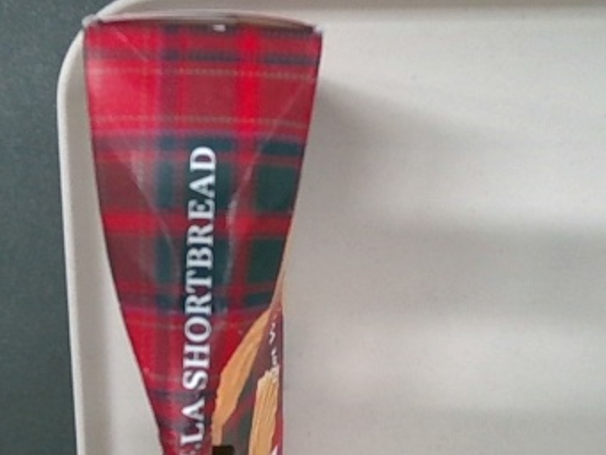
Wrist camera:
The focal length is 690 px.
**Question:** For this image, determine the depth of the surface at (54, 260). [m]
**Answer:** I'd say 0.225 meters.

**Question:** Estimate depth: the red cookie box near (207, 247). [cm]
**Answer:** It's 11.5 centimeters away.

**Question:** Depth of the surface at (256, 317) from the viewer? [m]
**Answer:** I'd estimate 0.121 meters.

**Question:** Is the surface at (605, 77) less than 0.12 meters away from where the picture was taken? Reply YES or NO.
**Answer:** NO

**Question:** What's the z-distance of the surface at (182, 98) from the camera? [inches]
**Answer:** The depth is 4.5 inches.

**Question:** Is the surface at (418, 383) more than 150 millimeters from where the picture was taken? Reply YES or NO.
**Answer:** YES

